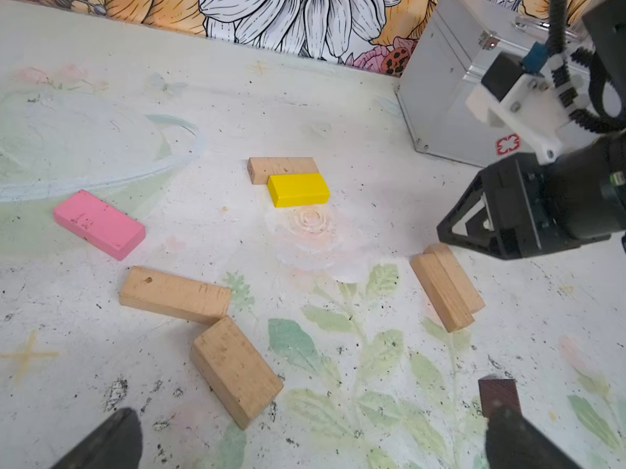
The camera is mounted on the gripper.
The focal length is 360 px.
* **forward gap from the gripper tips along the gripper's axis to the dark-brown block located at [498, 393]:** 148 millimetres
* **L/R offset from the jaws to the dark-brown block located at [498, 393]:** 157 millimetres to the right
